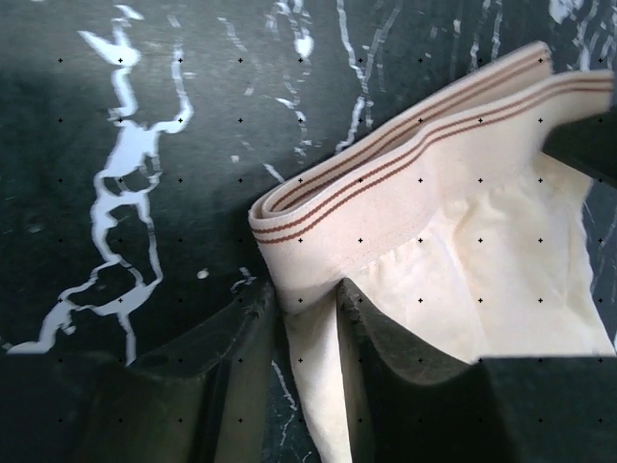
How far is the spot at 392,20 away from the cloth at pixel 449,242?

Approx. 9cm

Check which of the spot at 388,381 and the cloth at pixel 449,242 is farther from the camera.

The cloth at pixel 449,242

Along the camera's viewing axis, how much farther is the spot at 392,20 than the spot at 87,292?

Approx. 3cm

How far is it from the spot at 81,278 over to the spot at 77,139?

Approx. 4cm

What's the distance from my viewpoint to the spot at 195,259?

Approx. 14cm

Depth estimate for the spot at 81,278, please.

Approx. 12cm

